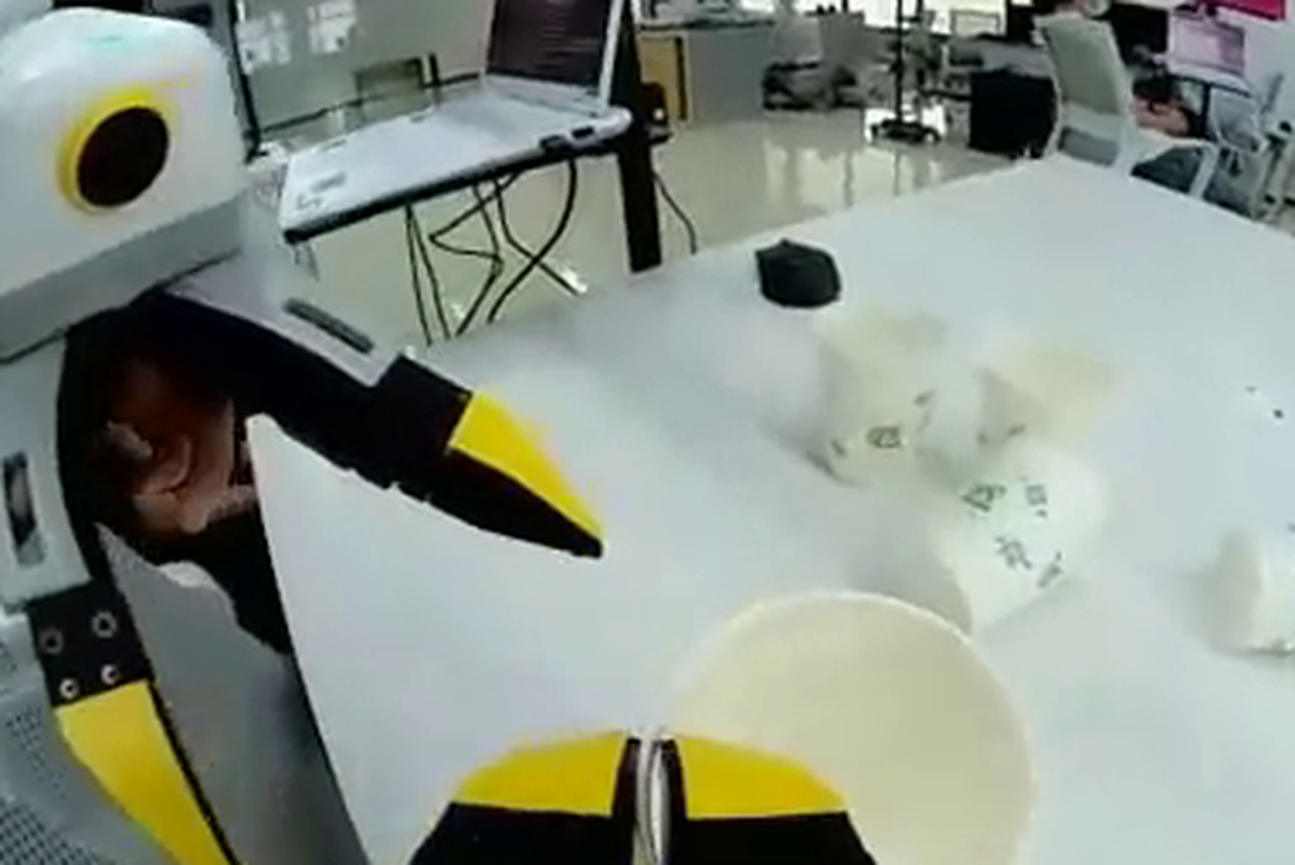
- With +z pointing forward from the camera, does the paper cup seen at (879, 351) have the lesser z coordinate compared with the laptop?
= yes
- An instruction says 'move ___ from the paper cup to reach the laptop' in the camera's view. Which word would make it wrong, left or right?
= right
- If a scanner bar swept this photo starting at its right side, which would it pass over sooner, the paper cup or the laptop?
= the paper cup
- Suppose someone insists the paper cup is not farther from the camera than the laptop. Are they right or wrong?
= right
